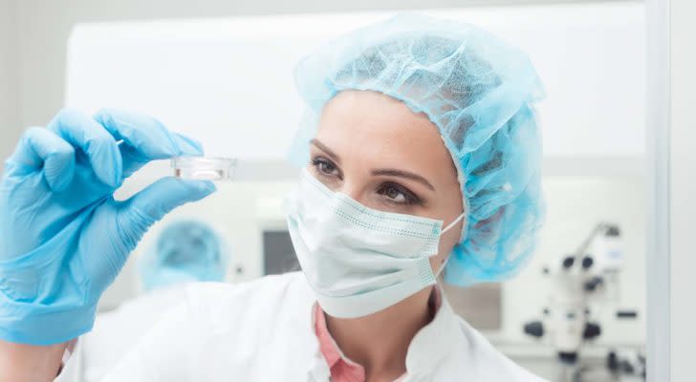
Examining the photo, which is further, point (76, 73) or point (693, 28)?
point (76, 73)

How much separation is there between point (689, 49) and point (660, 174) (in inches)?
8.4

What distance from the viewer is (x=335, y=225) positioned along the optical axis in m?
1.04

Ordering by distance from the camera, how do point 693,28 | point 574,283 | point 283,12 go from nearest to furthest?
point 693,28, point 283,12, point 574,283

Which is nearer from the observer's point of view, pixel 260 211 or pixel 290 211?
pixel 290 211

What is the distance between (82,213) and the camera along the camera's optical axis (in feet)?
3.46

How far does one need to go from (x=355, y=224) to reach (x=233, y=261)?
2061mm

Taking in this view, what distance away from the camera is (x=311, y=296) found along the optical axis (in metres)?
1.27

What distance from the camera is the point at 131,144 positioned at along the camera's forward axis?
3.39ft

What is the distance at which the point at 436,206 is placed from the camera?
1112 mm

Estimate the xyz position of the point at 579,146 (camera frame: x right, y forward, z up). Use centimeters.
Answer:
(66, 168, 13)

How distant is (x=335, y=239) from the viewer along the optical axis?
1.05 metres

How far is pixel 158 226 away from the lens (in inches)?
119

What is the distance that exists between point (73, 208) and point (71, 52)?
0.76 metres

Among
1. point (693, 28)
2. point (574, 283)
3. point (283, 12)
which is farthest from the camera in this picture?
point (574, 283)

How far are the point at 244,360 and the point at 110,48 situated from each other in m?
0.98

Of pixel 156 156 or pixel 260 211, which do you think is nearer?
pixel 156 156

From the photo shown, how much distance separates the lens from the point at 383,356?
1.24m

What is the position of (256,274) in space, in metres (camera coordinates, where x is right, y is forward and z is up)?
(-0.46, 2.98, -0.43)

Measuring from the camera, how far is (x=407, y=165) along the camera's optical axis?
1.05 meters

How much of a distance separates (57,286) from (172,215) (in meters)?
2.03

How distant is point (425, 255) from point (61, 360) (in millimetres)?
696

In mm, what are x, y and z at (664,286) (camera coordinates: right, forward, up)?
(549, 1016, -167)
